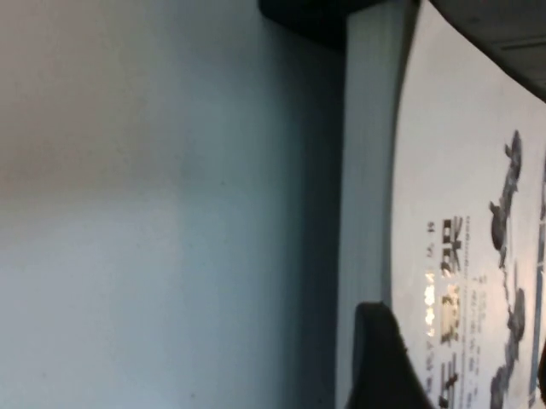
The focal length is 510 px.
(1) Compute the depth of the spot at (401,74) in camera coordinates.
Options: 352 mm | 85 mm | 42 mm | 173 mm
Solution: 173 mm
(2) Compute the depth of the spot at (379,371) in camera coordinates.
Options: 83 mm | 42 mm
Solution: 83 mm
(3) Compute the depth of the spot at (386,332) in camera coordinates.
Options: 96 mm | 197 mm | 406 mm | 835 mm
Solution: 96 mm
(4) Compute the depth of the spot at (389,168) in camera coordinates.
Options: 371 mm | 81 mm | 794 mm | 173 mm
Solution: 173 mm
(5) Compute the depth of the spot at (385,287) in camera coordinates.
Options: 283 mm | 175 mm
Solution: 175 mm
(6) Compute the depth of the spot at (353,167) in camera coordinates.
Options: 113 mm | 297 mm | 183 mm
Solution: 183 mm
